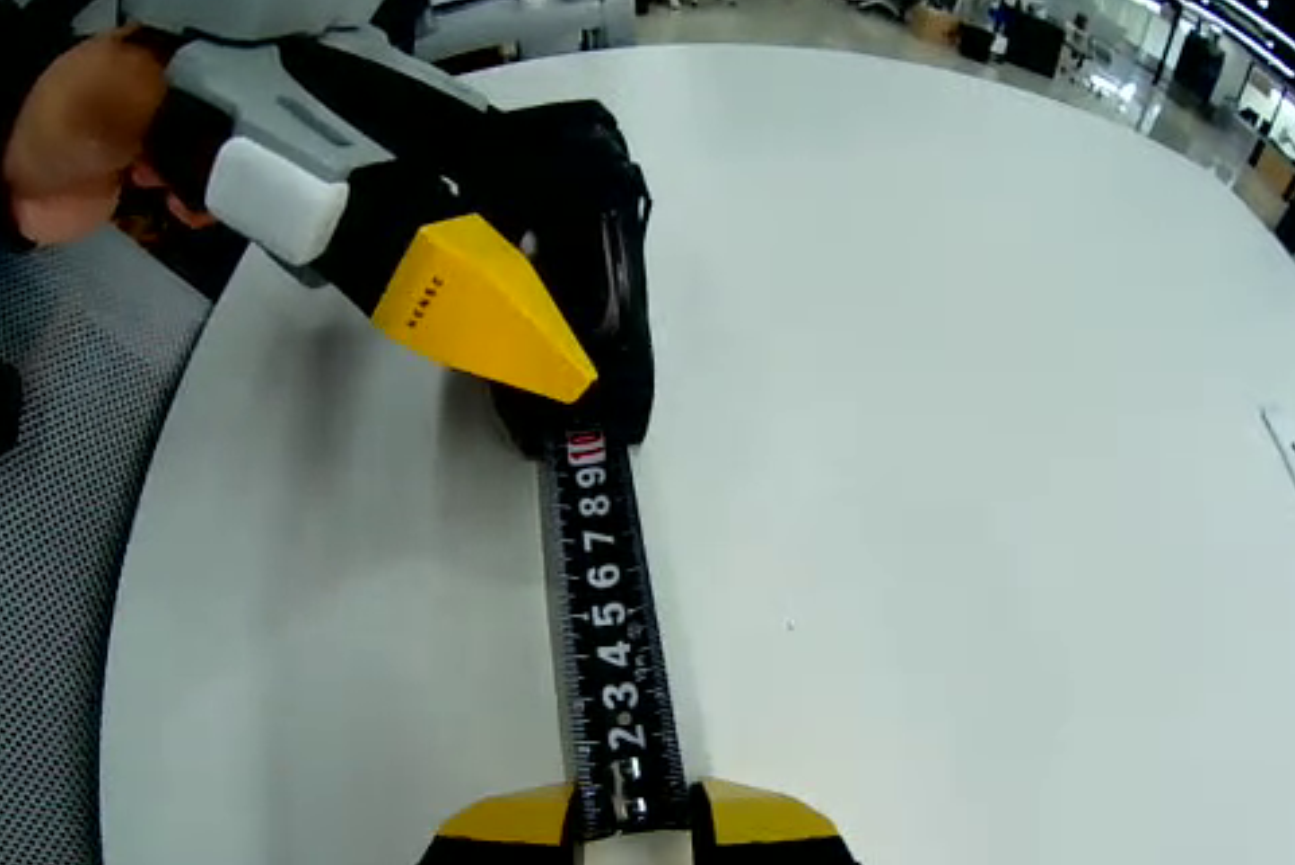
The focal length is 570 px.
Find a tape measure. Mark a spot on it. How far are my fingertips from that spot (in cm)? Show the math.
Where the fingertips would meet: pixel (639, 779), depth ≈ 12.5 cm
Tape measure: pixel (615, 696), depth ≈ 12.2 cm
Ahead = object depth - fingertip depth = 12.2 - 12.5 = -0.3 cm
Right of the fingertips ≈ -0.6 cm
Down from the fingertips ≈ -2.2 cm
Total distance = √(ahead² + right² + down²) = √((-0.3)² + (-0.6)² + (-2.2)²) = 2.3 cm
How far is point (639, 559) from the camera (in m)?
0.137
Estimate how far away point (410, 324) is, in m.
0.109
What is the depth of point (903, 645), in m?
0.136
